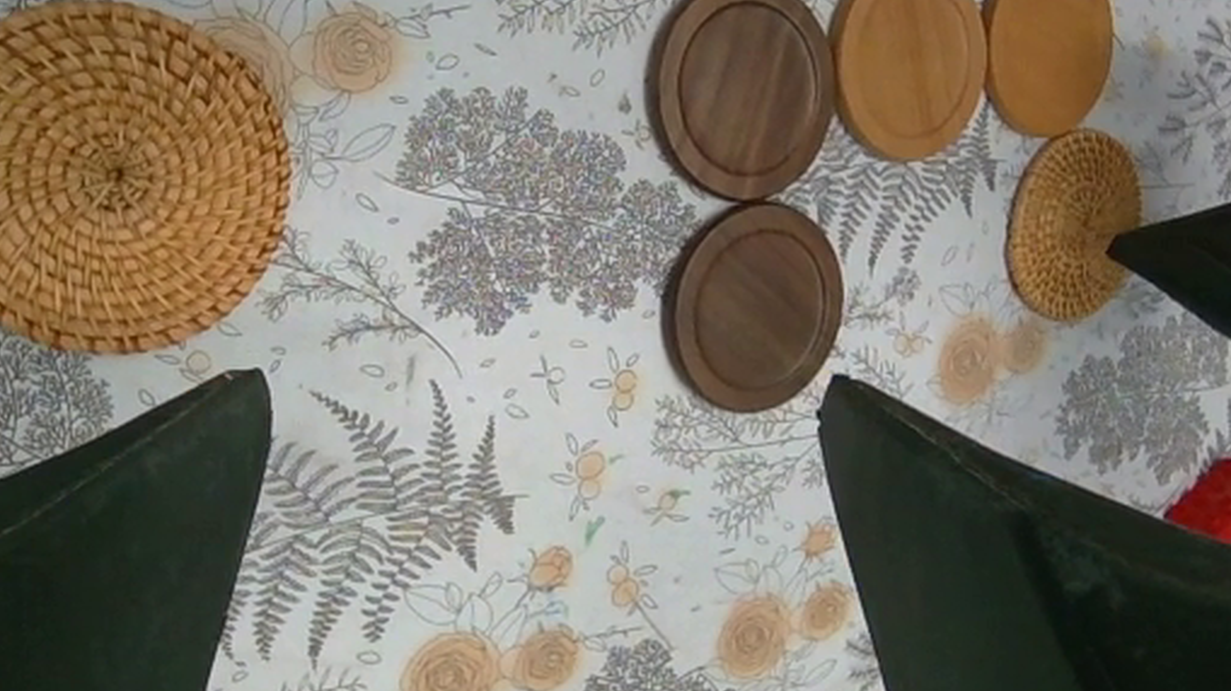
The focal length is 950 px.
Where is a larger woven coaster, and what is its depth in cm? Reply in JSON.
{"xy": [97, 158], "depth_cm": 28.5}
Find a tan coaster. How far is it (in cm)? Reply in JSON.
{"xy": [908, 32], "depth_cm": 41.7}
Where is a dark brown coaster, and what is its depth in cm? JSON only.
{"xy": [743, 78], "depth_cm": 38.2}
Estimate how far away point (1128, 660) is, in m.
0.071
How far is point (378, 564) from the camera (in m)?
0.347
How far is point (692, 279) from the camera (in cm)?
38.3
